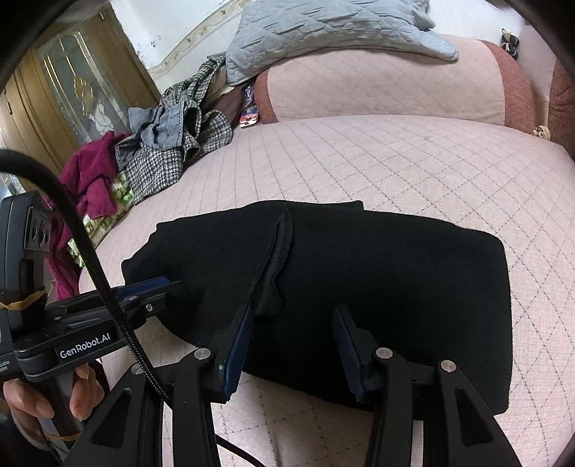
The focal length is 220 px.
Q1. How far away does the spot at [342, 310] sit from the point where this was shot in m? Digits only.
A1. 0.107

Q2. I'd like to know which is nearer the camera: the spot at [371, 201] or the spot at [311, 354].
A2. spot at [311, 354]

Q3. Can you tell if the spot at [473, 312] is more than 0.039 m away from the camera? Answer yes or no.
A3. yes

Q4. The spot at [308, 104] further away than the spot at [124, 268]? Answer yes or no.
A4. yes

Q5. What's the camera depth reading for the spot at [376, 93] in m? Digits only.
A5. 0.370

